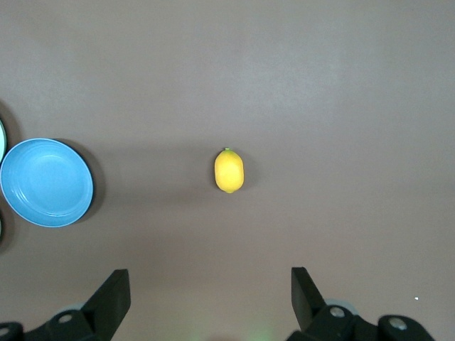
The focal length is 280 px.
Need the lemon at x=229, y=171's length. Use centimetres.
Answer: approximately 9.2 cm
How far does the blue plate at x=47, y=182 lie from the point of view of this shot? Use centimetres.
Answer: approximately 60.0 cm
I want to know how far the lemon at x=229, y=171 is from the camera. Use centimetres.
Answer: approximately 54.1 cm
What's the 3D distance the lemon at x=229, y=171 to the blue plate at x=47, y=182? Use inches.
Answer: approximately 16.0 in
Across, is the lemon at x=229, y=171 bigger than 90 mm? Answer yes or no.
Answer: no
